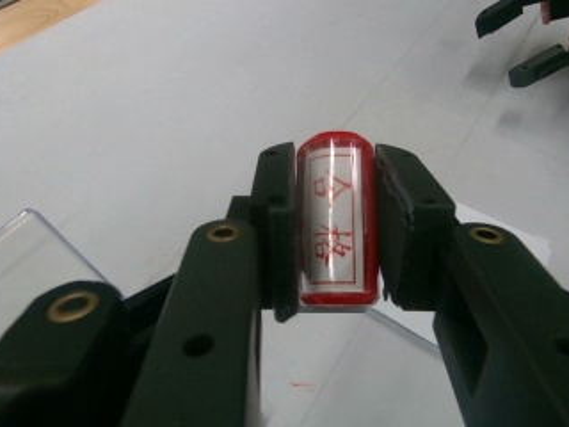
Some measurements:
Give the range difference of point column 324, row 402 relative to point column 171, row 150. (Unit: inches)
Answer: -3.8 inches
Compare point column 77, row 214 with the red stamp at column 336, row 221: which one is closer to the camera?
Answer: The red stamp at column 336, row 221
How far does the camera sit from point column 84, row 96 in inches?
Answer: 13.2 inches
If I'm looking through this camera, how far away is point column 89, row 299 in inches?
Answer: 2.6 inches
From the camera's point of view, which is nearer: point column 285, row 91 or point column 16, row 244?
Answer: Point column 16, row 244
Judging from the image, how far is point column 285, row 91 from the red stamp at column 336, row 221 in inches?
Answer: 10.5 inches
